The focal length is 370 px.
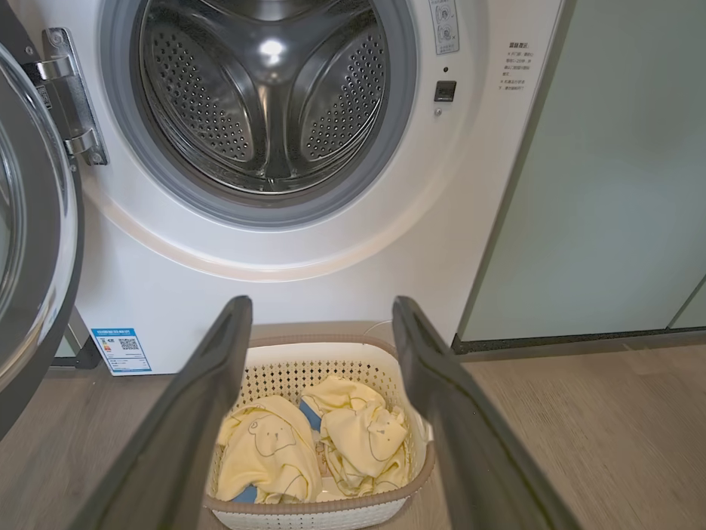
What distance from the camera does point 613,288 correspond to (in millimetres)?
631

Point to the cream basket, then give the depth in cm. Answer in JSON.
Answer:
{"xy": [326, 513], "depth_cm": 37.5}

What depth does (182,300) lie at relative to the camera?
528mm

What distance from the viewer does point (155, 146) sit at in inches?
15.90

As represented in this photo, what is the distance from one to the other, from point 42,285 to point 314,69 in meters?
0.35

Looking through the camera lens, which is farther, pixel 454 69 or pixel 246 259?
pixel 246 259

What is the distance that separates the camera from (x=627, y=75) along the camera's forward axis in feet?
1.35

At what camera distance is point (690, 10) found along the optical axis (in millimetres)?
379

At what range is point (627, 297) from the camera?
648 millimetres

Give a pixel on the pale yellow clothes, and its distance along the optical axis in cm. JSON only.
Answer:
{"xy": [311, 445], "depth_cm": 53.4}

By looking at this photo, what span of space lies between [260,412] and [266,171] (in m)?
0.34

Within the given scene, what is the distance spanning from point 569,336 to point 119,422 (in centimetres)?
80.0

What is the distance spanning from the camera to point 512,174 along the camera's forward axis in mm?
468

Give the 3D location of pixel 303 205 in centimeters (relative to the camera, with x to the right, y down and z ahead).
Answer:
(-6.4, -7.6, 47.8)

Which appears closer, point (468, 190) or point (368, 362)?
point (468, 190)

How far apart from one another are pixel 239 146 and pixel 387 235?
0.23 meters

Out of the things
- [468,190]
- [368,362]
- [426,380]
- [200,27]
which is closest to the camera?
[426,380]

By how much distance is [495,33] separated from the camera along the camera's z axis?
0.36m

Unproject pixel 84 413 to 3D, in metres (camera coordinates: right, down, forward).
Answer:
(-0.458, 0.255, 0.596)
